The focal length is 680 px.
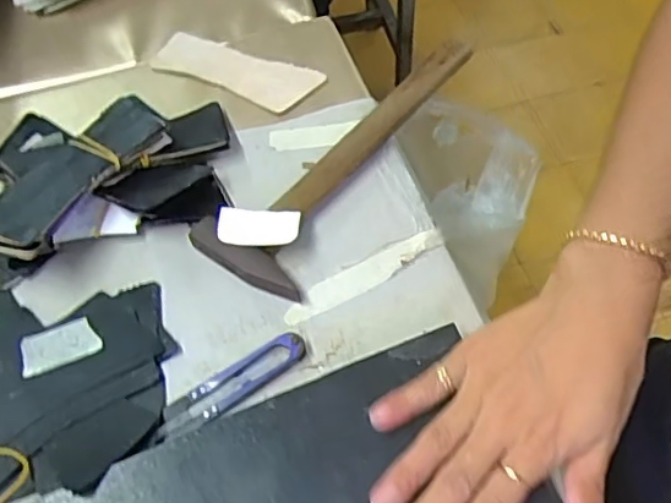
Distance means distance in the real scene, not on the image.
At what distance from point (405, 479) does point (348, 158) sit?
0.729ft

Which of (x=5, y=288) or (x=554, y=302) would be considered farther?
(x=5, y=288)

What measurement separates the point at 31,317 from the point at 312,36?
29.9 centimetres

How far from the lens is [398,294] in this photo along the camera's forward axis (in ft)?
1.396

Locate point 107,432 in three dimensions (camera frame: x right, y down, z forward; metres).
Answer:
(-0.123, 0.098, 0.381)

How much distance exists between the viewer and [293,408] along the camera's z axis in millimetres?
366

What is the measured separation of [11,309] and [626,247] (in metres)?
0.357

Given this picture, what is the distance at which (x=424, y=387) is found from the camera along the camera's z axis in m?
0.354

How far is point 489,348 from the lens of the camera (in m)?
0.348

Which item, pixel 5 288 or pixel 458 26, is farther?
pixel 458 26

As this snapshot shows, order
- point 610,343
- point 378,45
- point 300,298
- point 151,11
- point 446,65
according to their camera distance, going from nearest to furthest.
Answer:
point 610,343
point 300,298
point 446,65
point 151,11
point 378,45

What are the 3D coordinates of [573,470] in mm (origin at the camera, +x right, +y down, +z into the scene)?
(115, 106, 322)

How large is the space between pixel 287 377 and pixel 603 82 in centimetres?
138.9

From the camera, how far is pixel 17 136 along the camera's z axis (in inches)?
19.36

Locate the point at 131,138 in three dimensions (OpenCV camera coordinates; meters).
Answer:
(-0.131, -0.073, 0.456)

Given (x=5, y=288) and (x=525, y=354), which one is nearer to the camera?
(x=525, y=354)

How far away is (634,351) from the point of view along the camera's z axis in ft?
1.036

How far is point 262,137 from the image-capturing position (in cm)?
49.9

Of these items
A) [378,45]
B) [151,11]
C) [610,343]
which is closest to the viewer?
[610,343]

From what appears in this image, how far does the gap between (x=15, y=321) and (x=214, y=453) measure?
0.162m

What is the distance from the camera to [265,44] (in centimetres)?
55.9

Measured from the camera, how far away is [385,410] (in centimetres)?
35.1

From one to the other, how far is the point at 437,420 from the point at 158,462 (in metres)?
0.143
